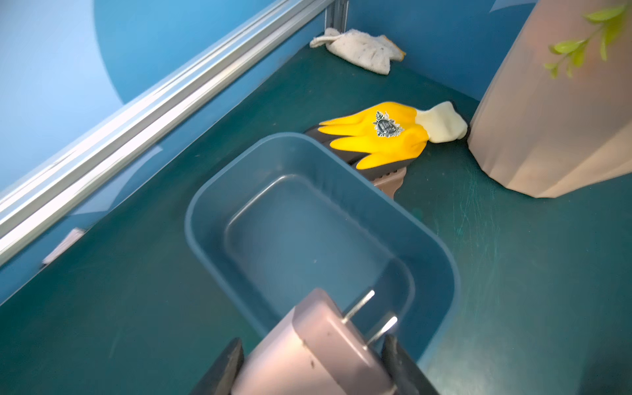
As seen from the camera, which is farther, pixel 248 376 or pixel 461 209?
pixel 461 209

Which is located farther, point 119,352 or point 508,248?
point 508,248

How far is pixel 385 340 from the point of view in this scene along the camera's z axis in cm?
8.1

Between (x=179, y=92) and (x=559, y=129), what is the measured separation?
1.294 feet

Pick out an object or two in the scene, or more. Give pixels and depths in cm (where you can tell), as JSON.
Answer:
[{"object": "white cloth", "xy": [358, 51], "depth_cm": 37.4}, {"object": "pink plug", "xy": [321, 338]}, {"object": "yellow glove", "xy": [376, 133], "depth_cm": 28.7}, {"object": "empty dark blue box", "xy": [205, 204], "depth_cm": 22.8}]

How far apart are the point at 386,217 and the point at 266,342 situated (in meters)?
0.18

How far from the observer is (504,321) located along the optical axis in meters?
0.23

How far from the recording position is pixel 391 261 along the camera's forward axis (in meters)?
0.25

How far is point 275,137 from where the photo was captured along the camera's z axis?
0.847 feet

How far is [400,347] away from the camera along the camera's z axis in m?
0.08

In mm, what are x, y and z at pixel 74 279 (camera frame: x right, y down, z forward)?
(-268, 71, 248)

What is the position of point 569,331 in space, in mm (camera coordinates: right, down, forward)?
(264, 115, 225)

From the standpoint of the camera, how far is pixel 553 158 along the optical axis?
0.756ft

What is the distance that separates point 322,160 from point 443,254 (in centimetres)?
15.1

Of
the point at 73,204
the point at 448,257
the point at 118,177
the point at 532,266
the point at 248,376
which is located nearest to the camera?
the point at 248,376

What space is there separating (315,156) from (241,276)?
150mm

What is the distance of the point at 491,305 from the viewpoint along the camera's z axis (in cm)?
23.4

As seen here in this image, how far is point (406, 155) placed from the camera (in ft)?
0.93
